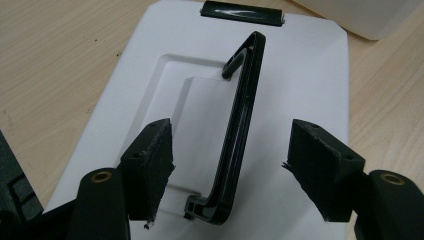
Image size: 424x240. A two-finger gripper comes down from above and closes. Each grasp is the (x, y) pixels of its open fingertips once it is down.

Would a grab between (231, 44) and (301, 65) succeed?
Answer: No

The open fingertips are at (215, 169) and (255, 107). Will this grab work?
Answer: No

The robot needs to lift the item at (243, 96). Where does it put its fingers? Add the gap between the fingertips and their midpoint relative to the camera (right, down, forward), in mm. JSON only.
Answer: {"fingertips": [[211, 124], [265, 136]], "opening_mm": 33, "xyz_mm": [16, 6, 132]}

